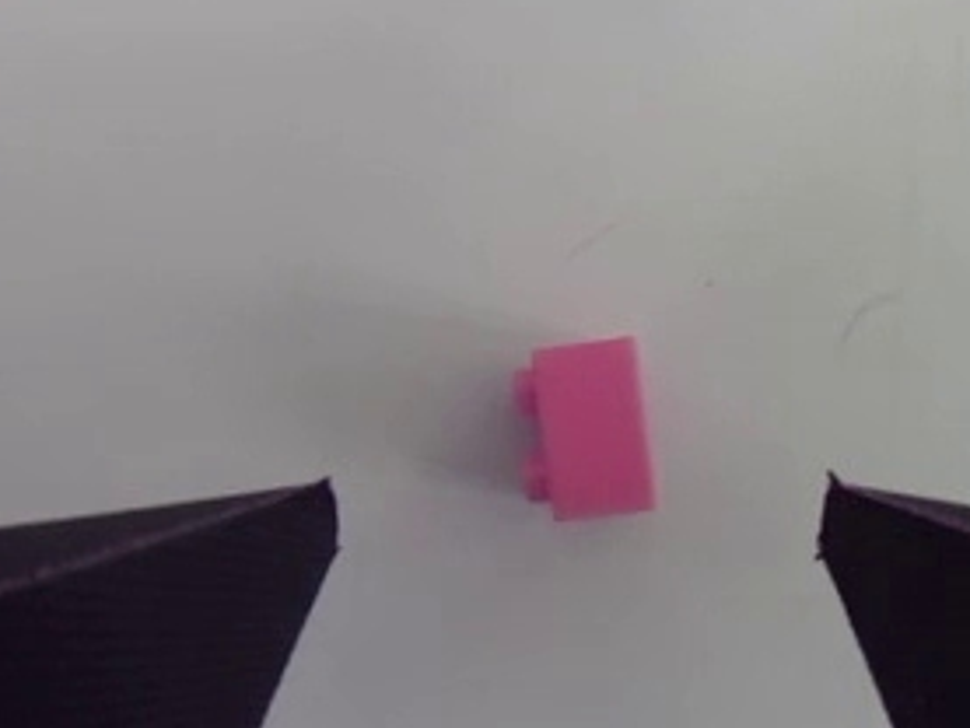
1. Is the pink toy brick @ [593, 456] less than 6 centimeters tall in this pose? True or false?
true
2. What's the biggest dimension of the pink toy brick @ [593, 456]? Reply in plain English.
At full length, the pink toy brick @ [593, 456] measures close to 3.1 centimeters.
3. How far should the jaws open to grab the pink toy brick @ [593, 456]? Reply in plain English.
To grasp the pink toy brick @ [593, 456], the gripper must open about 1.9 centimeters.
